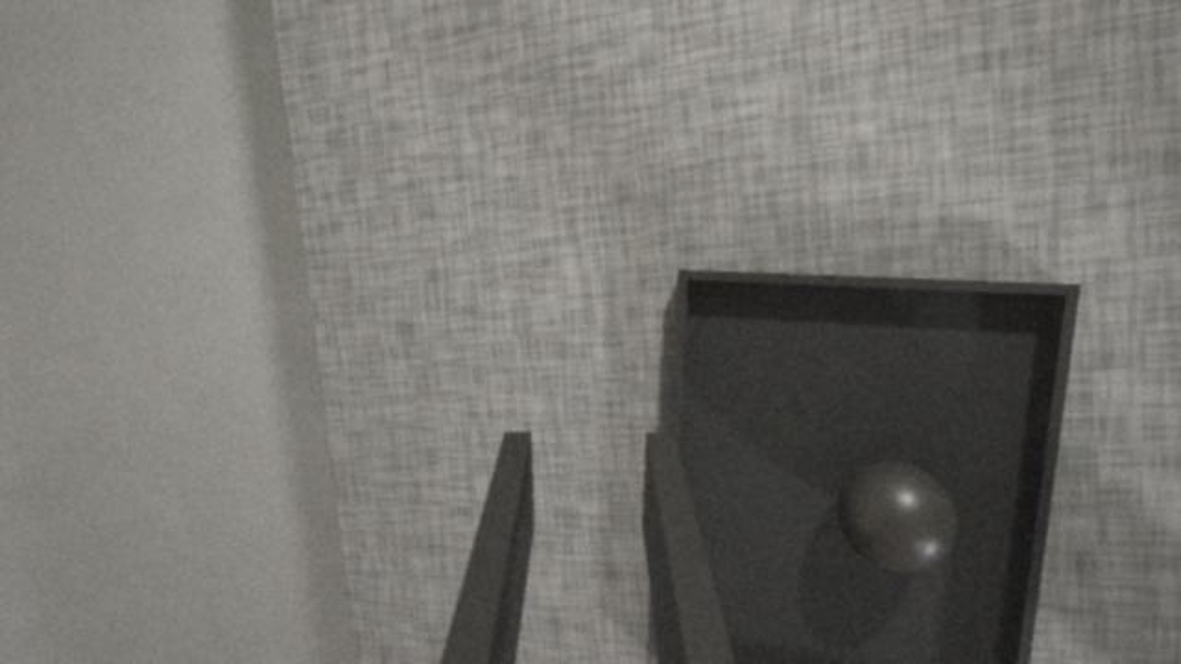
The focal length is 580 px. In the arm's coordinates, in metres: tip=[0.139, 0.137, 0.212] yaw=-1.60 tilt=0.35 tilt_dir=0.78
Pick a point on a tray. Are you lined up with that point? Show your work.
Tray: at (853, 401)
Spot straight below the gripper: (672, 362)
Error right in the image ≈ 0.079 m
Error up in the image ≈ -0.013 m
Image right, in the arm's axes = (cos(yaw), sin(yaw)) = (cos(-1.60), sin(-1.60)) = (-0.029, -1.000)
Image up, in the arm's axes = (-sin(yaw), cos(yaw)) = (1.000, -0.029)
Move = error right · image right + error up · image up = 0.079 · (-0.029, -1.000) + (-0.013) · (1.000, -0.029) = (-0.015, -0.079) m
Goal = tip + move = (0.139, 0.137) + (-0.015, -0.079) = (0.124, 0.058) m
Distance to move = √((-0.015)² + (-0.079)²) = 0.080 m
Lined up (within 0.02 m)? 0.080 ≥ 0.02, so no
